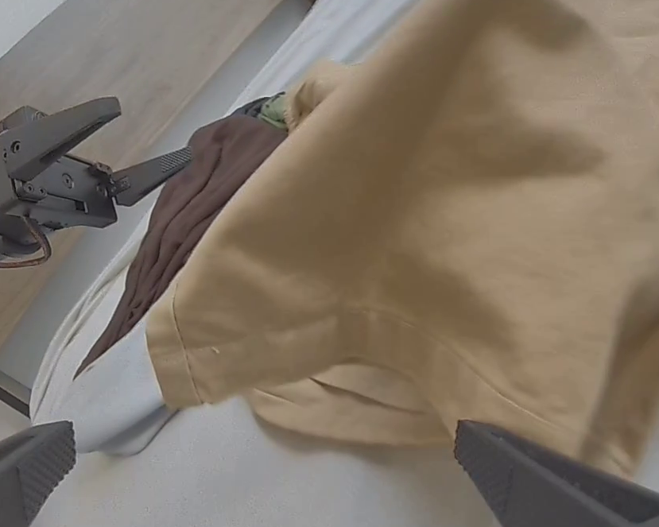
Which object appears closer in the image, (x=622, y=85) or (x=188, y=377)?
(x=622, y=85)

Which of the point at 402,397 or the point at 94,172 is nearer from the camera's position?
the point at 402,397

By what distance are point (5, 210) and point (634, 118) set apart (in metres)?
0.286

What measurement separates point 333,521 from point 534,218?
14.5 cm

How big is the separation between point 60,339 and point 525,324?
31.53 inches

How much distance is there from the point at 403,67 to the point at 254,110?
1.367 feet

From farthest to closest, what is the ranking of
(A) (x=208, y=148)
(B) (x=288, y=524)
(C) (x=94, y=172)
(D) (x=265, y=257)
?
(A) (x=208, y=148) → (C) (x=94, y=172) → (B) (x=288, y=524) → (D) (x=265, y=257)

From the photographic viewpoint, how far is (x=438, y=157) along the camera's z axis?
0.396 feet

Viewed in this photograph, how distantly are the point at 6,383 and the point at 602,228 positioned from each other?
3.207ft

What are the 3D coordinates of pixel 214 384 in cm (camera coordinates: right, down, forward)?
(-3.9, 4.3, 13.7)

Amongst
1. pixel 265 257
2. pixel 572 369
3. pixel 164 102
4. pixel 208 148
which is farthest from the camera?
pixel 164 102

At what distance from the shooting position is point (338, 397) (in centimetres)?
20.3

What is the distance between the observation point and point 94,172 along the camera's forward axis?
0.881 ft

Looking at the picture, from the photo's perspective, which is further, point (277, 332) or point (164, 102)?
point (164, 102)

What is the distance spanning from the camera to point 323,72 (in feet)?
0.915

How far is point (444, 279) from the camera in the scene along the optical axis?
0.404ft

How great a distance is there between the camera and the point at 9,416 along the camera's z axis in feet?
2.307

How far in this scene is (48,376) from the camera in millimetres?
620

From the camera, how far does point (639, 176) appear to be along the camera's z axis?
95 mm

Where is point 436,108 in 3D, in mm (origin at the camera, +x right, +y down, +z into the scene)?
(32, -44, 115)

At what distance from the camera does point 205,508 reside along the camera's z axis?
21.3 cm

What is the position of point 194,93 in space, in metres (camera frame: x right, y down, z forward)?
(-0.322, -0.411, 0.904)
